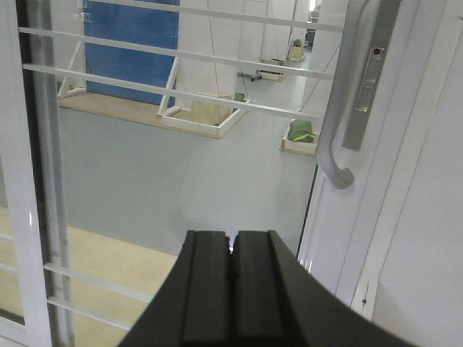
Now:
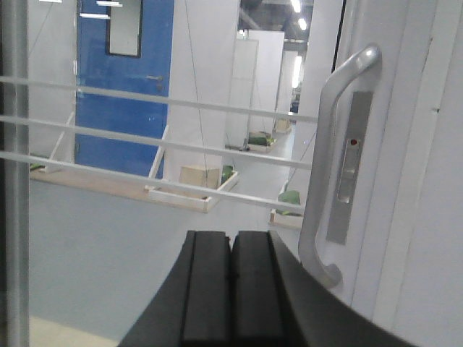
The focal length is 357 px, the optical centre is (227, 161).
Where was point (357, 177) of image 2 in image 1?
[377, 86]
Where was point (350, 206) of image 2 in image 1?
[368, 114]
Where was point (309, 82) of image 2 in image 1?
out of view
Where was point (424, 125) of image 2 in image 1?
[450, 33]
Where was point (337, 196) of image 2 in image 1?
[356, 105]
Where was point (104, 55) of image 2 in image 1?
out of view
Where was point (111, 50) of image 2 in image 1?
out of view
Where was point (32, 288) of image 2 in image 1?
[64, 195]
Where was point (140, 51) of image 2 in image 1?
out of view
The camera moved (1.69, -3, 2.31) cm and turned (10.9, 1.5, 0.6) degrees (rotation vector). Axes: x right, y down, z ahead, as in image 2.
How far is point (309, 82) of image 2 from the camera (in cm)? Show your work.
Same point in image 1: out of view, so can't triangulate
Depth: about 50.2 cm
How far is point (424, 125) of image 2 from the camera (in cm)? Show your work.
Same point in image 1: (450, 33)
Lens distortion: small
Corrected for the turn = (450, 33) rotated by (-10.9, -1.5, -0.6) degrees = (426, 105)
Parallax in y = 105 - 125 = -20 px
Pixels from centre = 105 - 161 = -56 px
Depth = (focal length * move down - pixels from centre * move ahead) / parallax = (357 * (-3) - (-56) * 2.31) / (-20) = (-1071 - (-129.36)) / (-20) = -941.64 / (-20) = 47.1 cm
